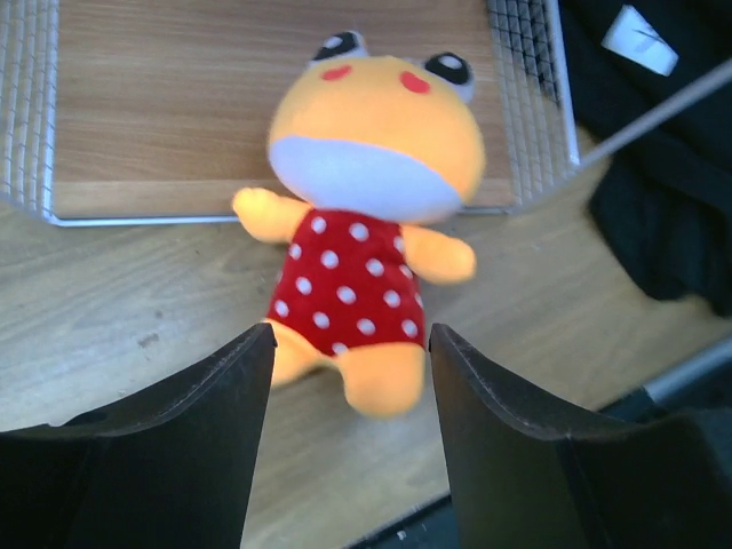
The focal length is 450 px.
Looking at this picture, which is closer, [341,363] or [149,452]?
[149,452]

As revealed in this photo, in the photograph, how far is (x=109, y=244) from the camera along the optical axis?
26.9cm

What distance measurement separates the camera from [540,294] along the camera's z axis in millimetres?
323

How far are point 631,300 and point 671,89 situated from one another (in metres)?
0.16

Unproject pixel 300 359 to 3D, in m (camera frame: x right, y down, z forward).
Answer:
(-0.036, 0.041, 0.232)

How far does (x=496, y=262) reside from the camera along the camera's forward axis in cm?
32.0

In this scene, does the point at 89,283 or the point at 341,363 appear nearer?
the point at 341,363

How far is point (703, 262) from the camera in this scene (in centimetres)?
32.1

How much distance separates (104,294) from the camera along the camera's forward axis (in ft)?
0.86

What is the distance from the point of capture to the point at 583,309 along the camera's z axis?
0.33 m

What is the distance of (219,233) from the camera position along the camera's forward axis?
0.28 meters

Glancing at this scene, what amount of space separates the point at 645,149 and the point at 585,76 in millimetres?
72

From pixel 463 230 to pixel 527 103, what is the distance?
113mm

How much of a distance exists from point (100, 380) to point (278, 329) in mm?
115

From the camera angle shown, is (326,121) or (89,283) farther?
(89,283)

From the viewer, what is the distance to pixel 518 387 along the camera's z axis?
92mm

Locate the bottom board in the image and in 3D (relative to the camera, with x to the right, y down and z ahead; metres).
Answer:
[173,103], at (-0.123, -0.111, 0.278)

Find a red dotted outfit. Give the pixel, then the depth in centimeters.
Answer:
(360, 219), 22.8 centimeters

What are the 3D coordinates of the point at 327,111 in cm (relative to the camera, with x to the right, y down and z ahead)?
(-2.0, -8.0, 21.3)
